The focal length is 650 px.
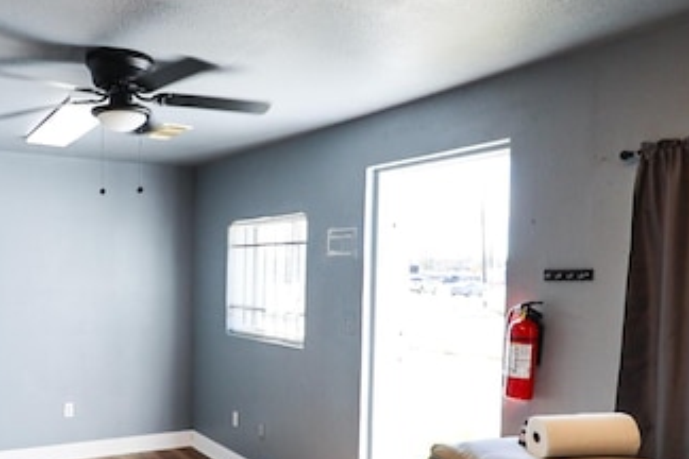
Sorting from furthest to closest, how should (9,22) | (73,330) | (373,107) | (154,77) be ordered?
1. (73,330)
2. (373,107)
3. (154,77)
4. (9,22)

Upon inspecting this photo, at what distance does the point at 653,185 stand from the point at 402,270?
1.67 metres

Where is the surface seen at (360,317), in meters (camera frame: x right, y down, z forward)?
(0.08, 0.52, 3.86)

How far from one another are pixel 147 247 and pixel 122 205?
0.43 metres

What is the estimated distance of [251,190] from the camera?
4957 millimetres

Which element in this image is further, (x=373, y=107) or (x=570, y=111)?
(x=373, y=107)

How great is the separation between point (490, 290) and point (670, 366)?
157 cm

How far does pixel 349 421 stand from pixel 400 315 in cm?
71

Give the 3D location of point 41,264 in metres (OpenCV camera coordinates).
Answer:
(-2.42, 0.27, 4.91)

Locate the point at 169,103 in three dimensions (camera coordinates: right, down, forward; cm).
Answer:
(-74, -53, 271)

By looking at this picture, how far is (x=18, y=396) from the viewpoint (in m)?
4.74

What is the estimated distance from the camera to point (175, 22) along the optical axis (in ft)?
7.72

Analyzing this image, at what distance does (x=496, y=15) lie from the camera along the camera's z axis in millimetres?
2427

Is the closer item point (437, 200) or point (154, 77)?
point (154, 77)

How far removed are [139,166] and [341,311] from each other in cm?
247

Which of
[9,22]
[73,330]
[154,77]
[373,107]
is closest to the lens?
[9,22]

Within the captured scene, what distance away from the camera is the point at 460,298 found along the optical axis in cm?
472

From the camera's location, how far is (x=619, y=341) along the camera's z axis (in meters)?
2.61

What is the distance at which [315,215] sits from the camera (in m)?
4.30

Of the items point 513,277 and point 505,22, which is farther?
point 513,277

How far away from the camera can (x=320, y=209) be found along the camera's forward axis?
4.26 m

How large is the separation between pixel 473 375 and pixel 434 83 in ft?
9.54

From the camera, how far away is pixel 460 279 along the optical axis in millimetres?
4534
